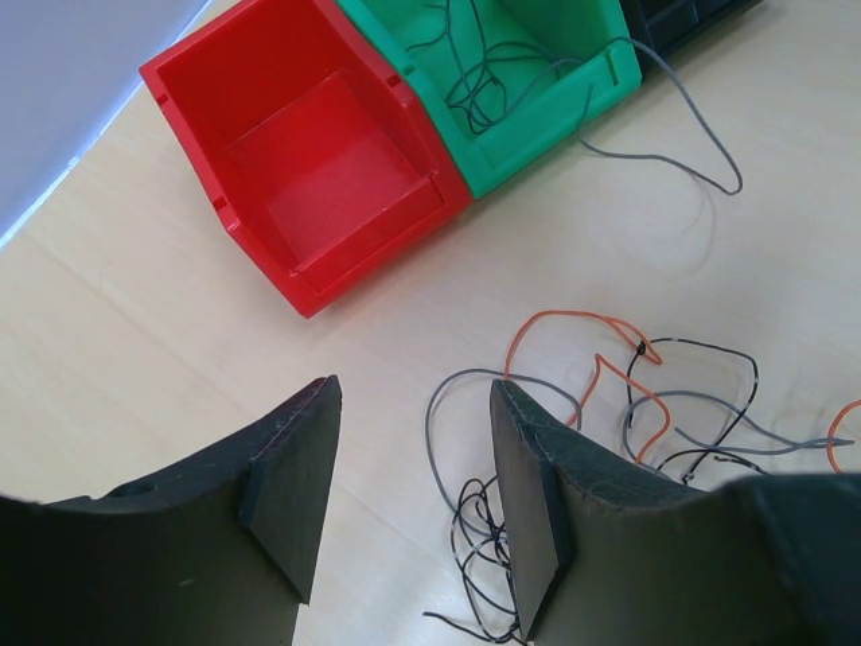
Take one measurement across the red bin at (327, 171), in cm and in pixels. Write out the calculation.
Real size: about 12.0 cm
Opposite edges: (211, 201), (399, 76)
Apparent size = sqrt((399 - 211)^2 + (201 - 76)^2) = 226 px
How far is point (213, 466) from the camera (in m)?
0.085
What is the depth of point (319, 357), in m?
0.323
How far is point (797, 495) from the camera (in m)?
0.034
